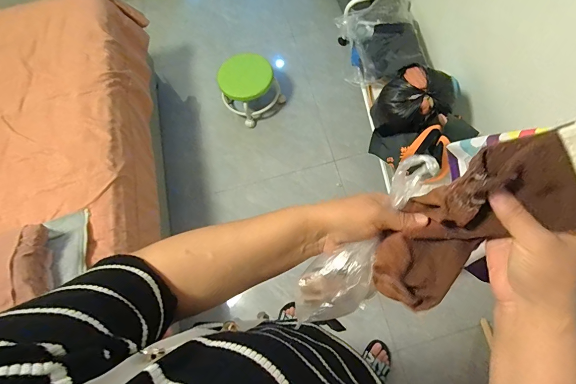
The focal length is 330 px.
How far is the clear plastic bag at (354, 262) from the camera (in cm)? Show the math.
Edge pixels: (438, 166), (299, 322)
Real size ~ 22.0 cm
Apparent size = sqrt((438 - 299)**2 + (322 - 166)**2) = 209 px
Depth = focal length * real size / apparent size = 330 * 22.0 / 209 = 34.7 cm
